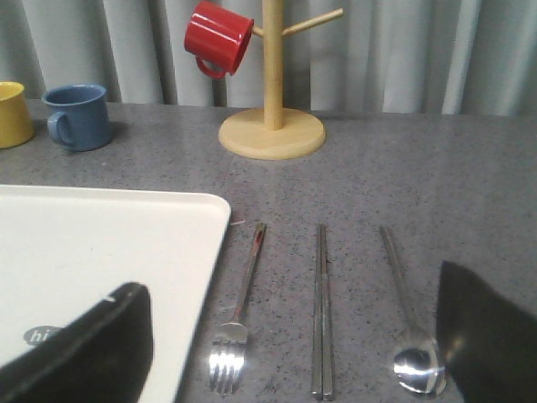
Reading the image from right to left, which do you come to first, the fork seen at (238,309) or the spoon seen at (409,318)? the spoon
Suppose the spoon seen at (409,318) were carried across to the other side of the gripper. Would the gripper then be to the right of it, as the camera sees it? yes
Hooking the tray seen at (92,245) and towing it leftward across the picture would take it which way, away from the centre or toward the centre? away from the centre
